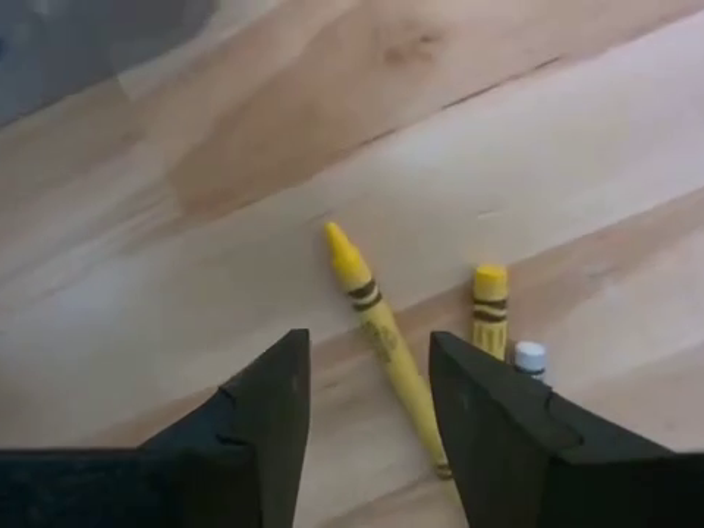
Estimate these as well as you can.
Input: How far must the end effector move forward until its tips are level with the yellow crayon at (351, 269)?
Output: 2.1 centimeters.
